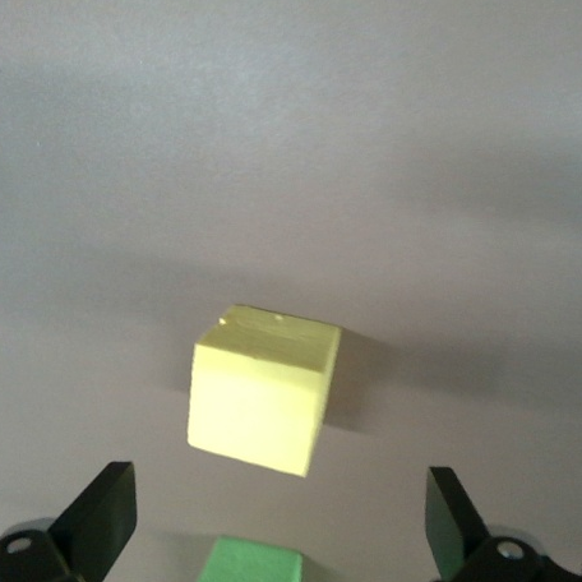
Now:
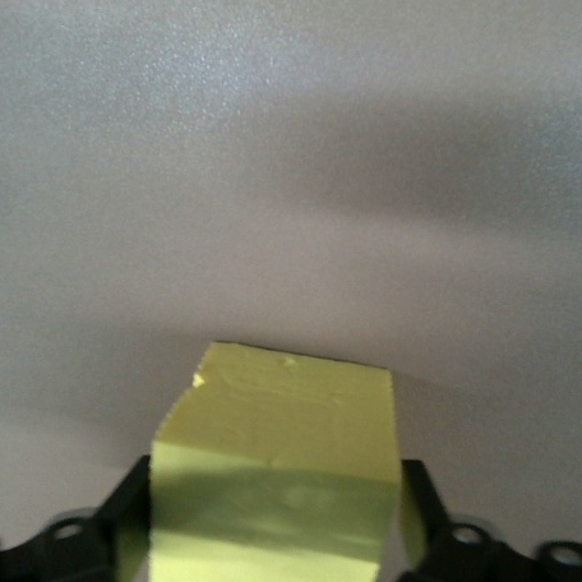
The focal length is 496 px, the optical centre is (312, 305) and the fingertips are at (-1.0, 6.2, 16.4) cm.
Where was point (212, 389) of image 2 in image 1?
[230, 326]
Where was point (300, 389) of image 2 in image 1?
[281, 331]
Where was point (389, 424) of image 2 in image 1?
[330, 350]
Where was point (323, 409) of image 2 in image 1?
[292, 340]
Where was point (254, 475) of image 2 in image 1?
[247, 362]
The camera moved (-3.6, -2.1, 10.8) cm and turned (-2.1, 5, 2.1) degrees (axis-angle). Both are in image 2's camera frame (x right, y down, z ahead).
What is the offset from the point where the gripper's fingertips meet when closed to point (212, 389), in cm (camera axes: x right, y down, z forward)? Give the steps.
Same point in image 1: (230, 326)
Lens distortion: small
Corrected for the turn = (230, 326) rotated by (2.1, -5, -2.1) degrees = (185, 312)
Disparity in y = 312 - 389 = -77 px
Pixels from centre = 312 - 305 = 7 px
Depth = (focal length · move down - pixels from centre · move ahead) / disparity = (496 · (-2.1) - 7 · 10.8) / (-77) = (-1041.6 - 75.6) / (-77) = -1117.2 / (-77) = 14.5 cm
Right of the camera = (x - centre x) · depth / focal length = (212 - 312) · 14.5 / 496 = -2.9 cm
Down from the camera = (y - centre y) · depth / focal length = (389 - 305) · 14.5 / 496 = 2.5 cm
Offset = (right, down, depth) - fingertips = (-2.9, 2.5, 14.5) - (-1.0, 6.2, 16.4) = (-1.9, -3.7, -1.9) cm
Is that point where the fingertips would close? no
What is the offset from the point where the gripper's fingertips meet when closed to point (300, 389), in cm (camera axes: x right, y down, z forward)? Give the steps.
Same point in image 1: (281, 331)
Lens distortion: small
Corrected for the turn = (281, 331) rotated by (2.1, -5, -2.1) degrees = (238, 315)
Disparity in y = 315 - 389 = -74 px
Pixels from centre = 315 - 305 = 10 px
Depth = (focal length · move down - pixels from centre · move ahead) / disparity = (496 · (-2.1) - 10 · 10.8) / (-74) = (-1041.6 - 108) / (-74) = -1149.6 / (-74) = 15.5 cm
Right of the camera = (x - centre x) · depth / focal length = (300 - 312) · 15.5 / 496 = -0.4 cm
Down from the camera = (y - centre y) · depth / focal length = (389 - 305) · 15.5 / 496 = 2.6 cm
Offset = (right, down, depth) - fingertips = (-0.4, 2.6, 15.5) - (-1.0, 6.2, 16.4) = (0.6, -3.6, -0.9) cm
Is that point where the fingertips would close? no
